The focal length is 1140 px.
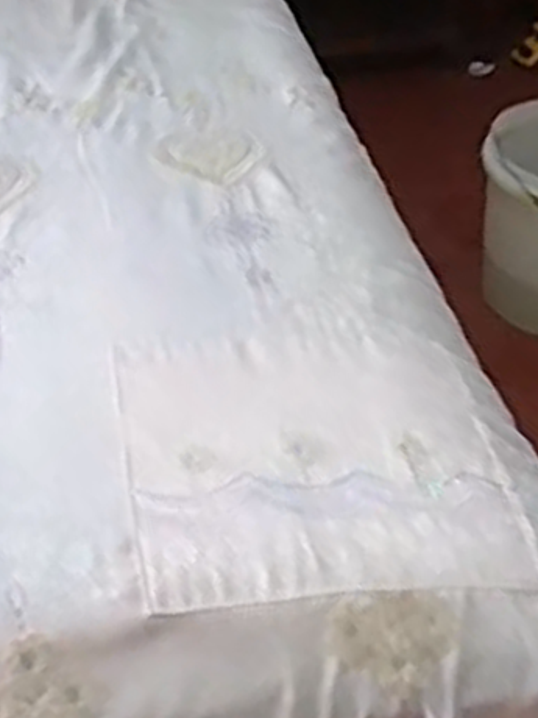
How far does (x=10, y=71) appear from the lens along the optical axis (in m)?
1.623

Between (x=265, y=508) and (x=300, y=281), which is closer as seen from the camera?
(x=265, y=508)

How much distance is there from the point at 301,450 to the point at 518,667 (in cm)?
26.2

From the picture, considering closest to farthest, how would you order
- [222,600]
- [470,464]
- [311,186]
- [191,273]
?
1. [222,600]
2. [470,464]
3. [191,273]
4. [311,186]

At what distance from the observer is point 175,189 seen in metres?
1.405

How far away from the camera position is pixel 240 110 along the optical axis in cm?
157.1

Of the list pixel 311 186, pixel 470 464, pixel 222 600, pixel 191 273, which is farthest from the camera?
pixel 311 186

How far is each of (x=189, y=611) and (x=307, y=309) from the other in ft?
1.280

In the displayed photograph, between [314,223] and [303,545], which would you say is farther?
[314,223]

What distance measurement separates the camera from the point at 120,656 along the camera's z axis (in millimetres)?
1014

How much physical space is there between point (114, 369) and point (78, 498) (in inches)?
6.37

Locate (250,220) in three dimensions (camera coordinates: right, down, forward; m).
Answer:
(-0.023, -0.167, 1.383)

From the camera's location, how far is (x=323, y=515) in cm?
107.9

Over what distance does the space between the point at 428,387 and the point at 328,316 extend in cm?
13.8

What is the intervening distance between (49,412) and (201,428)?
15.8 cm

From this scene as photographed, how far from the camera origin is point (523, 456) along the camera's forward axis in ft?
3.918

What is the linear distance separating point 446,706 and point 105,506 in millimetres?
341

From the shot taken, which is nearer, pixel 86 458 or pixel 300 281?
pixel 86 458

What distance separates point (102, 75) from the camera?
1.613 m

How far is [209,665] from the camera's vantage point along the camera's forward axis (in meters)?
1.026

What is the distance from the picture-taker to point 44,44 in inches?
65.74

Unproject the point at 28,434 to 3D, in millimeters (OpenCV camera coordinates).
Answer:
(-238, 75, 1132)

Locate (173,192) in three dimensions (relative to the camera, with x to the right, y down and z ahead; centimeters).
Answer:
(-11.7, -20.4, 139.9)
